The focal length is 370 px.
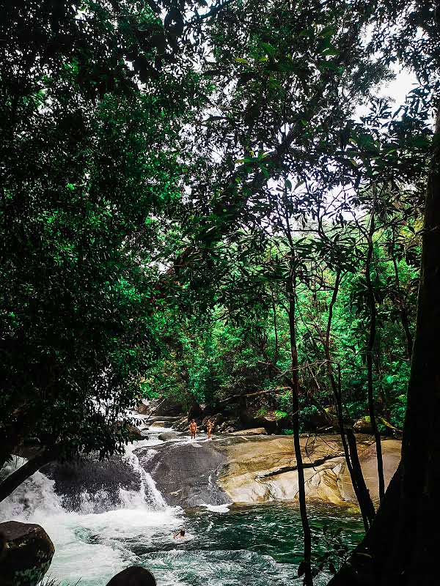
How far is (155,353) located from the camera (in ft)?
22.5

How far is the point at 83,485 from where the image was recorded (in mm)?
13195

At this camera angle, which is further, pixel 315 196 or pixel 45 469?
pixel 45 469

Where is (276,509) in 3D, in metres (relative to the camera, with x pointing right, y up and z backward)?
(1.73, -6.70, -11.53)

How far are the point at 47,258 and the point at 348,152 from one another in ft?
10.3

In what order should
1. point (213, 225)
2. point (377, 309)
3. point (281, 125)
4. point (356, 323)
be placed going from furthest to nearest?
point (356, 323) → point (377, 309) → point (281, 125) → point (213, 225)

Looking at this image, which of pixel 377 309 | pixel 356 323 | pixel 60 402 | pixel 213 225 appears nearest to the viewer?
pixel 213 225

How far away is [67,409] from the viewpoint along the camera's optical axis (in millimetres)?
5273

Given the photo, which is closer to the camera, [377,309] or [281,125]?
[281,125]

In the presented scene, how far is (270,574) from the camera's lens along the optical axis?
311 inches

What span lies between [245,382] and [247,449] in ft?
21.8

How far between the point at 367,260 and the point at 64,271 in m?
3.23

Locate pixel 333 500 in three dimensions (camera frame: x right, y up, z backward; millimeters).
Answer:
(3517, -6454, -11586)

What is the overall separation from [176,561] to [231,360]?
560 inches

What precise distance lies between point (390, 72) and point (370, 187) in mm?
6044

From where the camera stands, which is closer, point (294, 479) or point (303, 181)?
point (303, 181)

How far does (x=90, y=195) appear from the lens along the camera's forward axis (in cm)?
463

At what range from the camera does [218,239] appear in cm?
325

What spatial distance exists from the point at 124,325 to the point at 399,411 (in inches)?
544

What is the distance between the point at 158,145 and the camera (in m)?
6.90

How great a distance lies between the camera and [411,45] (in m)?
4.94

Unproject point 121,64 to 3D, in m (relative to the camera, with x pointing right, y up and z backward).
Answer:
(-0.85, 1.98, -3.22)

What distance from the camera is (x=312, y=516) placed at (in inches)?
411
